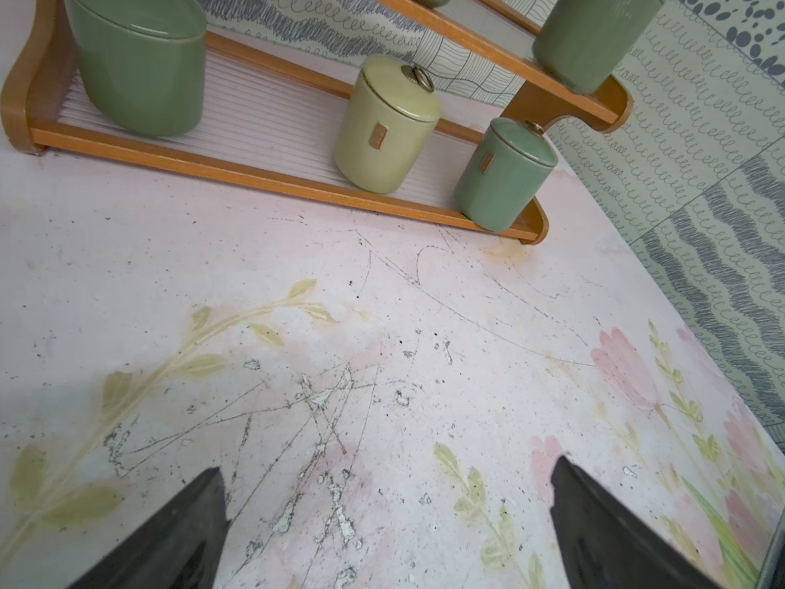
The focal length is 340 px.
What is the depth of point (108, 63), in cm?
21.1
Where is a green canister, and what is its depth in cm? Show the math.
Pixel: (514, 160)
Edge pixels: (475, 150), (535, 194)
Size in pixels = √((535 − 475)² + (194 − 150)²) = 74 px
Real size ≈ 7.6 cm
Distance from the camera = focal length × real size ÷ size in pixels = 340 × 7.6 ÷ 74 = 34.9 cm
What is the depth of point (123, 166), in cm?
25.3
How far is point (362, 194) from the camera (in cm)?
32.4
